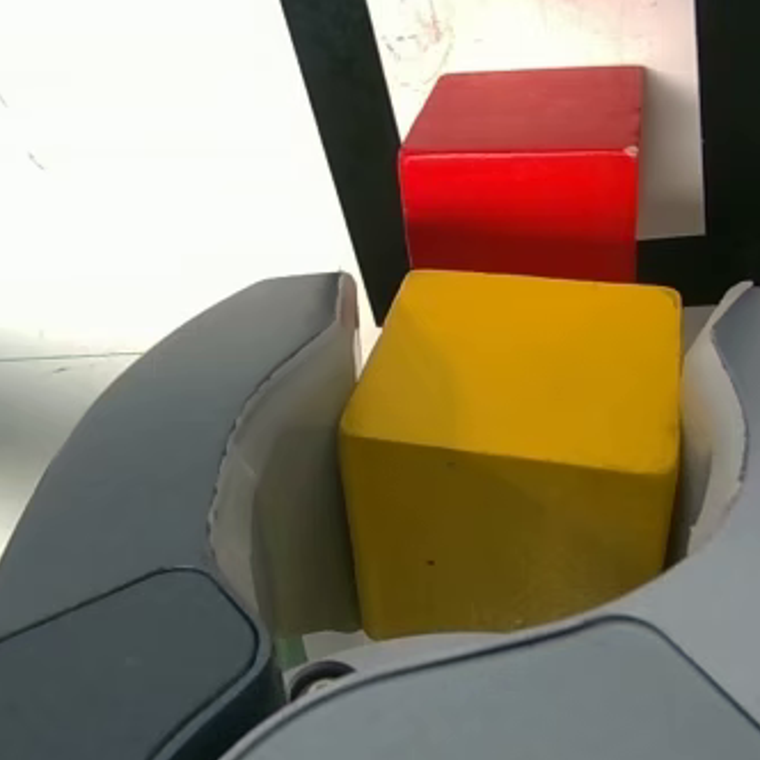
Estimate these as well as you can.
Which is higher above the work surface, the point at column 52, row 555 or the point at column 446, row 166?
The point at column 52, row 555
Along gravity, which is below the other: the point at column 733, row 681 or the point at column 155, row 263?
The point at column 155, row 263
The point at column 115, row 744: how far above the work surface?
15.3cm
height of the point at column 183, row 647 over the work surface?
14.4cm
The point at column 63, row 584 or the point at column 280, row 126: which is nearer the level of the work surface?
The point at column 280, row 126
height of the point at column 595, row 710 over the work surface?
14.6cm
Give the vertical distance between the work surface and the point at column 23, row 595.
14.2cm
